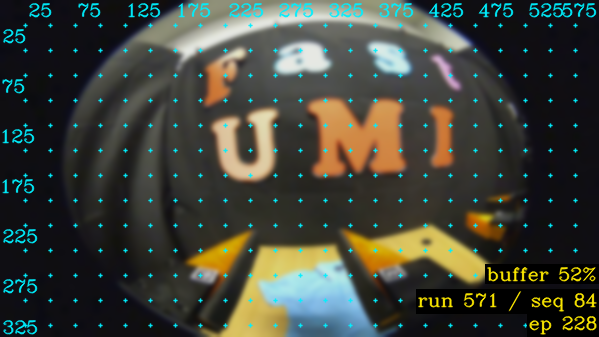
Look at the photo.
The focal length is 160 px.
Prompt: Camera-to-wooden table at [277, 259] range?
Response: 60.1 cm

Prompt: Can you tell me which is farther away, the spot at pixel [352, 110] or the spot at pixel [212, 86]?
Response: The spot at pixel [212, 86]

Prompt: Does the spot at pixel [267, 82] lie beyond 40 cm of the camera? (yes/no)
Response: Yes

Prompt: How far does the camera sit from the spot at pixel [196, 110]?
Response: 65.7 cm

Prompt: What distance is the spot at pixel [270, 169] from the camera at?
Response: 63.8 cm

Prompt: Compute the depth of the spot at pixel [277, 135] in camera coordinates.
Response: 61.3 cm

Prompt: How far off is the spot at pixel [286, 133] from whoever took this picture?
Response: 60.6 cm

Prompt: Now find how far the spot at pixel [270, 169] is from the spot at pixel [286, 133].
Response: 18.0 cm

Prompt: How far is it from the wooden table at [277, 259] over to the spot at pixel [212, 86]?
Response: 104.6 cm

